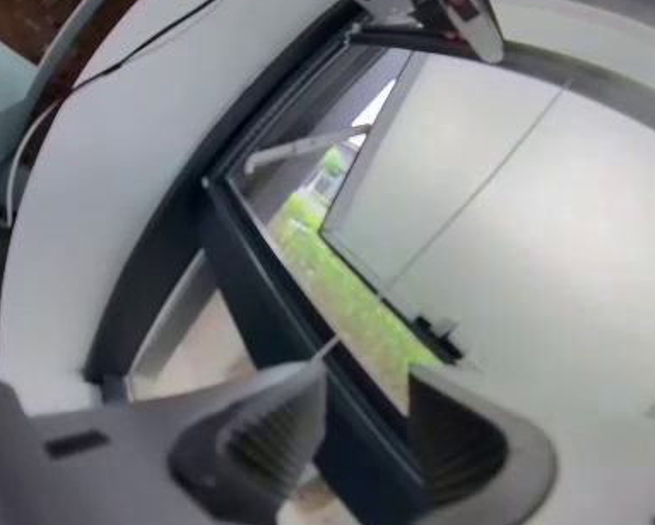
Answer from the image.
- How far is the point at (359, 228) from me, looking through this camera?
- ~63.1 cm
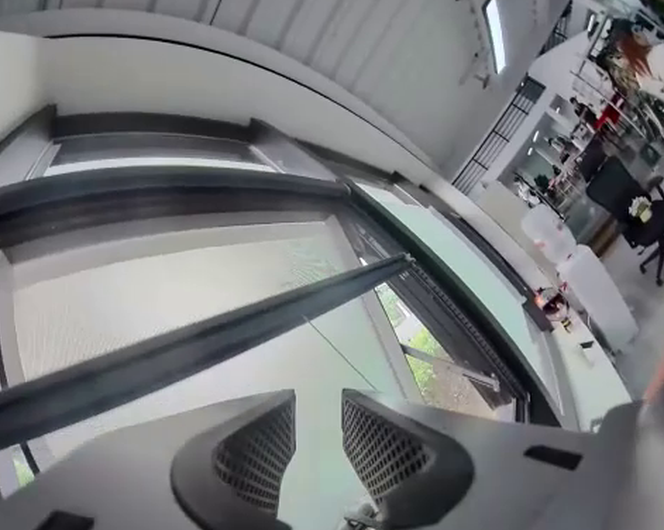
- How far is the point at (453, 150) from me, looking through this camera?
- ~330.6 cm
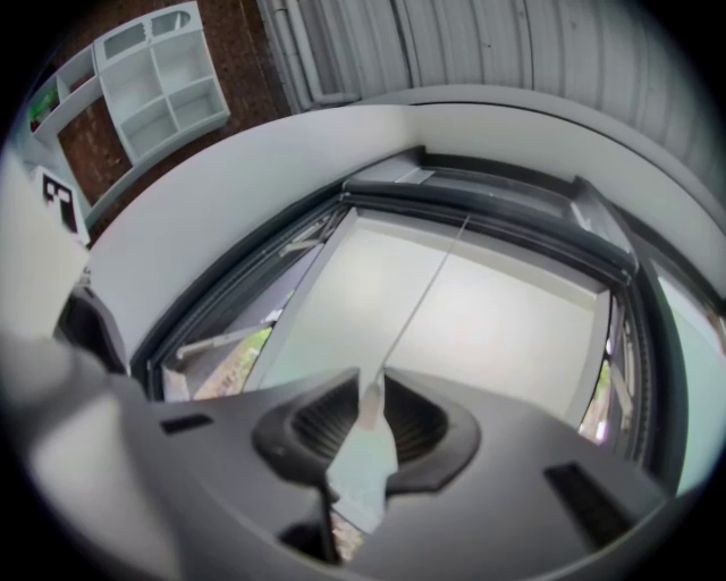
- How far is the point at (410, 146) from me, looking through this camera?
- ~82.3 cm
